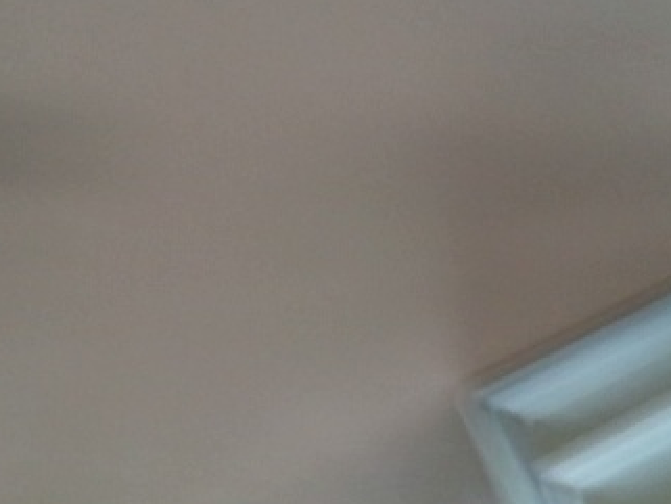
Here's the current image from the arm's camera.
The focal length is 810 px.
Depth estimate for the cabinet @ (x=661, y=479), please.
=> That's 46.9 centimetres.
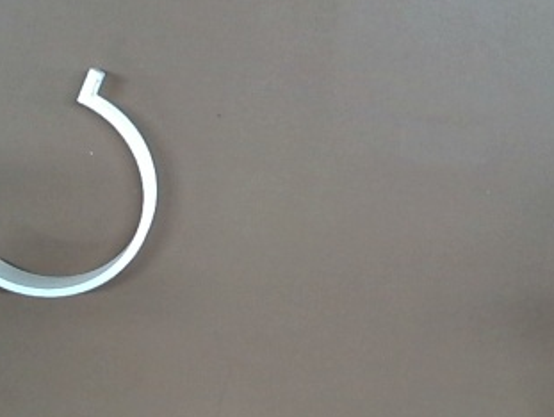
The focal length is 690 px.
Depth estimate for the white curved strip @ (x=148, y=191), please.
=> That's 51.9 centimetres.
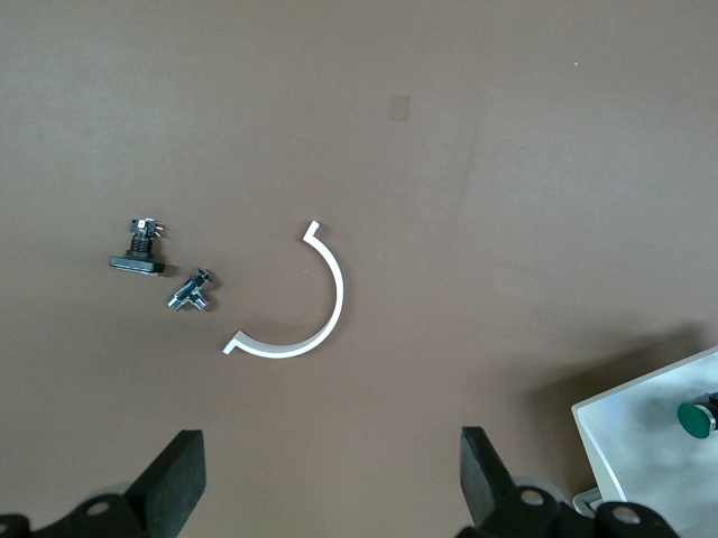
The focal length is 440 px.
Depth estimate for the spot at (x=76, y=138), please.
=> That's 49.7 centimetres.
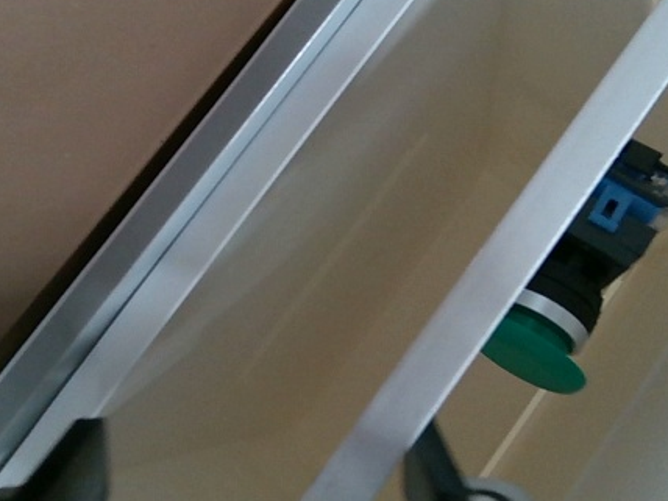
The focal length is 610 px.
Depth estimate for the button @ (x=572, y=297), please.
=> That's 20.6 centimetres.
